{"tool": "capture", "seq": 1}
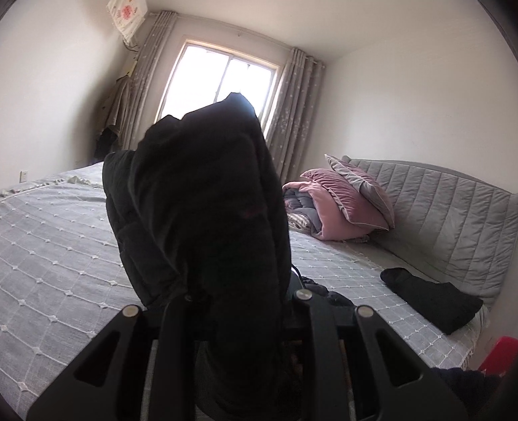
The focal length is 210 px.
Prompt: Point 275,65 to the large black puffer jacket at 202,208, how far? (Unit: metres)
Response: 3.1

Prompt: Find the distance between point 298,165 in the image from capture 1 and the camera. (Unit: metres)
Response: 2.8

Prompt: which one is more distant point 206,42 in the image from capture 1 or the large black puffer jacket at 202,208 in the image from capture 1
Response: point 206,42 in the image from capture 1

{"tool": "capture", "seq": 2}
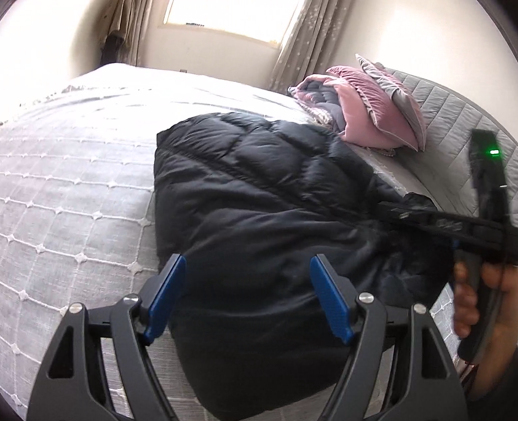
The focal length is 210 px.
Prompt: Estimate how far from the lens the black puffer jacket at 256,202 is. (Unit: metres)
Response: 0.2

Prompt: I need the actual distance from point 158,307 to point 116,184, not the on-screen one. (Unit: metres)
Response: 0.3

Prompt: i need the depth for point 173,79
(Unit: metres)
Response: 0.9

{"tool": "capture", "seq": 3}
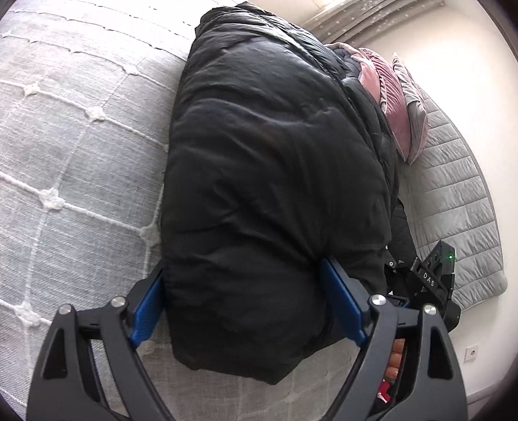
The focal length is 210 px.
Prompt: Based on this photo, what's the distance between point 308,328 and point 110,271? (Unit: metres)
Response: 0.1

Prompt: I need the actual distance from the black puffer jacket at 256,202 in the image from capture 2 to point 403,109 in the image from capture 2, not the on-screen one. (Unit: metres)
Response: 1.1

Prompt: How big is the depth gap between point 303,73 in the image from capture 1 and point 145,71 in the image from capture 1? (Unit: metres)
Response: 0.7

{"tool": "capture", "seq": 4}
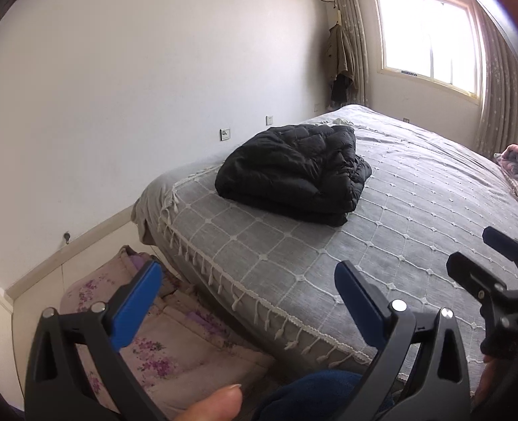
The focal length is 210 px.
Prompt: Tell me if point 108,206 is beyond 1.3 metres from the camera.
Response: No

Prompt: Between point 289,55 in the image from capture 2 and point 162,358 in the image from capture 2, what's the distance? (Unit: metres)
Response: 2.6

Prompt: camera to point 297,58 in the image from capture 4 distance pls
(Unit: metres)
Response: 1.5

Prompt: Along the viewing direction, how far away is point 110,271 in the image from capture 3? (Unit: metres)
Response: 0.1

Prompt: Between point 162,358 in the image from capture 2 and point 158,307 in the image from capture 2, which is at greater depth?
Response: point 162,358 in the image from capture 2

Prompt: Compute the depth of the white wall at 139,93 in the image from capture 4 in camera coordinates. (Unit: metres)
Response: 0.8

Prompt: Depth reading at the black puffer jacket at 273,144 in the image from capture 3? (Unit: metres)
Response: 0.1

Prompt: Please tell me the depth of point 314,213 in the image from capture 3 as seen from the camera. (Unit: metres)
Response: 0.1

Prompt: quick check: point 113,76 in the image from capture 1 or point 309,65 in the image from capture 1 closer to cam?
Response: point 113,76 in the image from capture 1

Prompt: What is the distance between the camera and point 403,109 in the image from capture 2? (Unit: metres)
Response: 0.8

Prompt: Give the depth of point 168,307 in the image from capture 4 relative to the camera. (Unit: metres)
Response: 0.3

